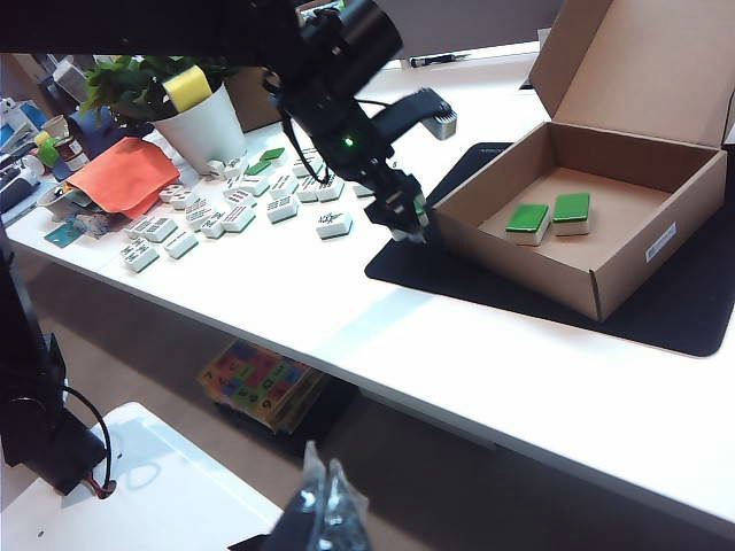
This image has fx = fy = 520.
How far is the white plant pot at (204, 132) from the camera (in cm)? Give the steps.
Real span ≈ 13.4 cm
Edges: (176, 150), (235, 118)
Apparent span = sqrt((235 - 176)^2 + (150 - 118)^2) = 67 px
Depth = focal length * real span / apparent span = 520 * 13.4 / 67 = 104.0 cm
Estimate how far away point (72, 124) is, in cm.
138.4
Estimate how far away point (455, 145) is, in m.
0.782
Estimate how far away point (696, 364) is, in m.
0.393
